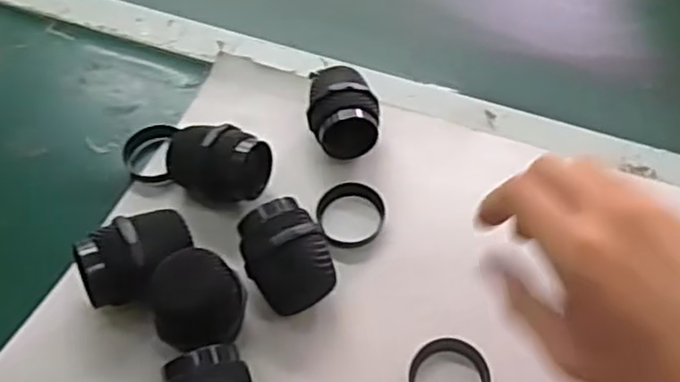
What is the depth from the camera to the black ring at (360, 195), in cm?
43.6
